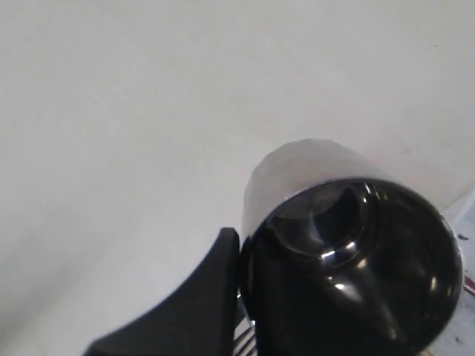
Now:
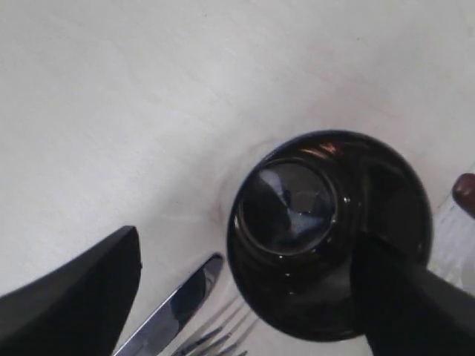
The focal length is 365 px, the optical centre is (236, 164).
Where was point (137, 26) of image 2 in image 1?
[213, 146]
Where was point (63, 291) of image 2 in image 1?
on the gripper
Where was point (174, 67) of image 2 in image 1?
[231, 167]
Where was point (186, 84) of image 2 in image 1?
[237, 176]
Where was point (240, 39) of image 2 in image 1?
[268, 152]
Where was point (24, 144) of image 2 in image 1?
[148, 208]
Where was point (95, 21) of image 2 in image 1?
[191, 144]
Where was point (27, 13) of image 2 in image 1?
[158, 141]
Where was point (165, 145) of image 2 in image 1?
[224, 210]
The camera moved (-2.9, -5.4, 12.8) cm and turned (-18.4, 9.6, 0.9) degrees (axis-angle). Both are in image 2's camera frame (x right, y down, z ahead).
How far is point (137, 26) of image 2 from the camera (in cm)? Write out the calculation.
Match in image 1: (213, 146)
Lens distortion: small
Without the rotation = (213, 146) rotated by (18.4, -9.6, -0.9) degrees = (144, 21)
Disparity in x = 144 - 137 = 7 px, too small to triangulate
Estimated depth ~ 18.9 cm
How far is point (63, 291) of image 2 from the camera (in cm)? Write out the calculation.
Match in image 1: it moves with the camera, so can't triangulate
Estimated depth ~ 7.6 cm
